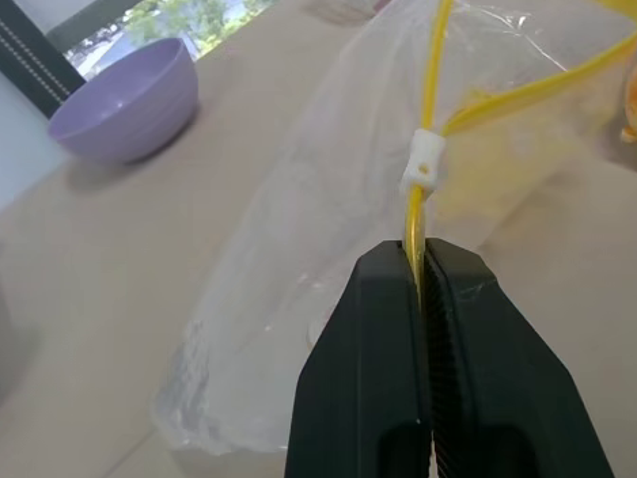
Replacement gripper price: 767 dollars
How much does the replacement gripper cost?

The replacement gripper costs 767 dollars.

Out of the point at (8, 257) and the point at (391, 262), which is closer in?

The point at (391, 262), by the look of it.

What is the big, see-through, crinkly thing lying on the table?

A clear plastic bag

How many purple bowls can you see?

Just one

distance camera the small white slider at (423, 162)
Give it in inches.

3.9 in from the camera.

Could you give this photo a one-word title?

Grasp

